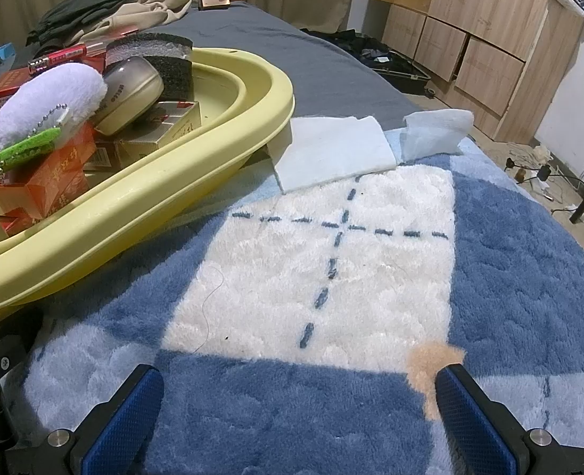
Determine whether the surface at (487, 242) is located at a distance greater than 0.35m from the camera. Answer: Nope.
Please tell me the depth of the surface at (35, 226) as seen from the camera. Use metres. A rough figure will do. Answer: 0.10m.
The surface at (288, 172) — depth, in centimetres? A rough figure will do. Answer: 16cm.
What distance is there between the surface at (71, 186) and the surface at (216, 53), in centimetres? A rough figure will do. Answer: 17cm.
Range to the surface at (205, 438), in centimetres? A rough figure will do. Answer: 8cm.
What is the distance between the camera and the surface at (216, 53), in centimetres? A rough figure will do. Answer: 24cm.
